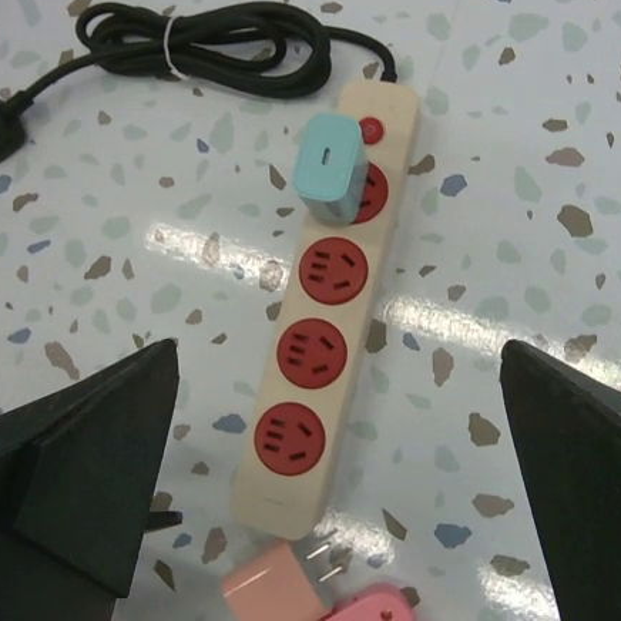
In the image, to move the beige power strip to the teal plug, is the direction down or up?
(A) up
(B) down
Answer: (A)
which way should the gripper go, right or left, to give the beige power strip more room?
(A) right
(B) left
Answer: (A)
